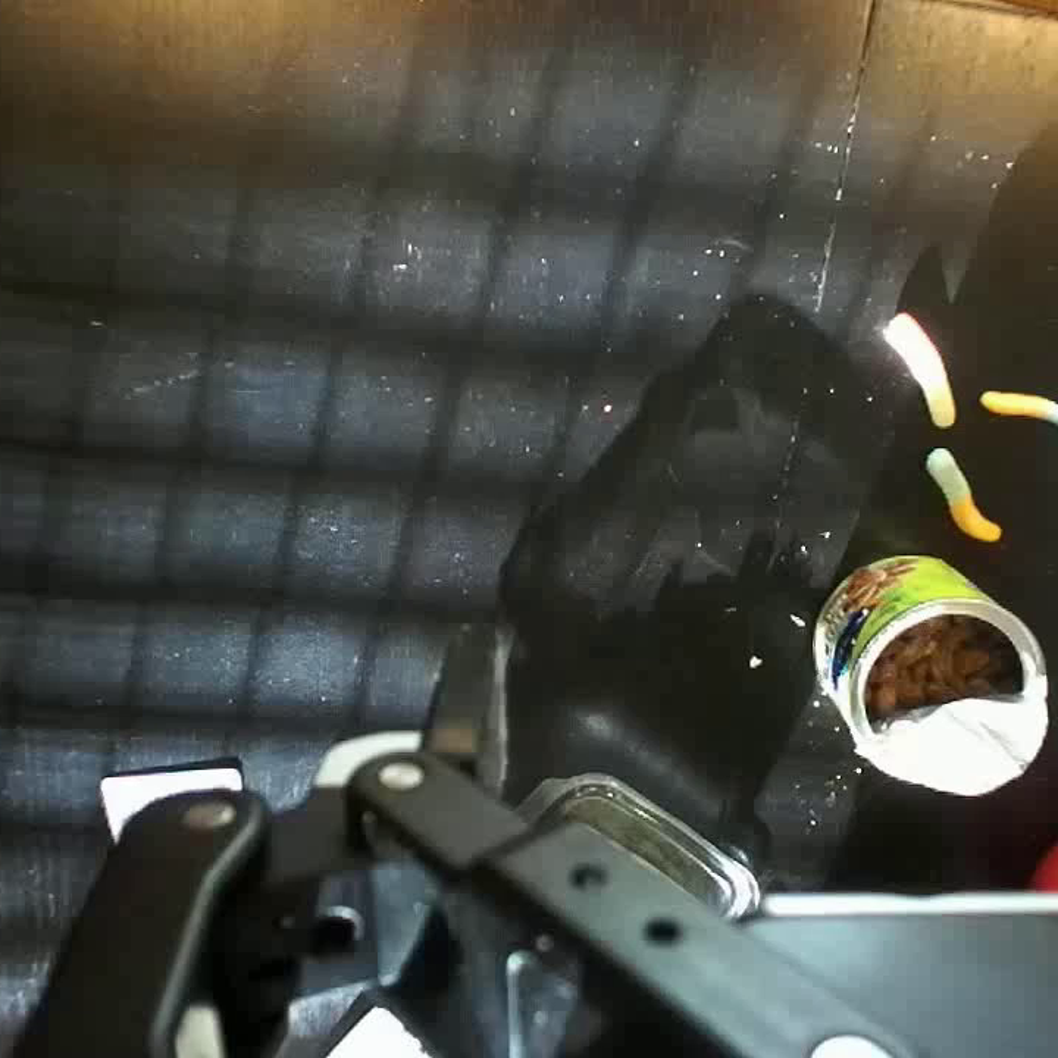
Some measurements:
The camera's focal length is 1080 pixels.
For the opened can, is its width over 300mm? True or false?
False
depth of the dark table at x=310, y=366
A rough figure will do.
Approximately 465mm
